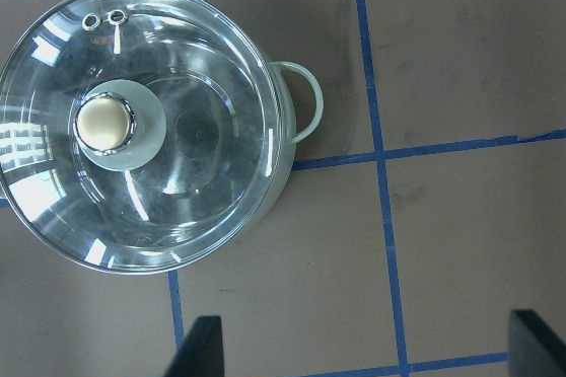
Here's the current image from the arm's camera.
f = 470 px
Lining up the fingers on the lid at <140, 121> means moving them 14.9 cm left and 6.2 cm up.
